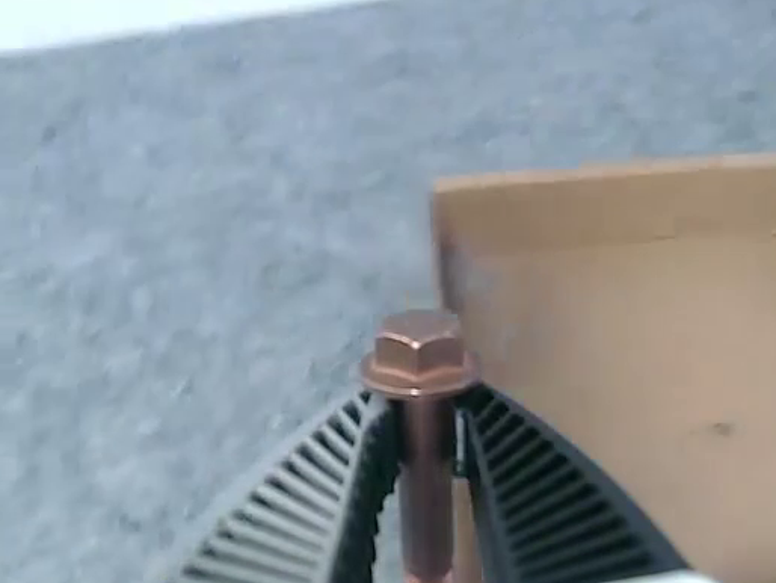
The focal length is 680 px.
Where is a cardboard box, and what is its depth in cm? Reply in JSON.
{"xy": [725, 322], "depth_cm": 25.5}
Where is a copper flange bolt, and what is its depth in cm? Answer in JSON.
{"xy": [418, 366], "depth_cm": 10.6}
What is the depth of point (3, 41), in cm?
31.5
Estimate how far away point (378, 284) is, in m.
0.26
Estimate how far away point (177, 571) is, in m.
0.09
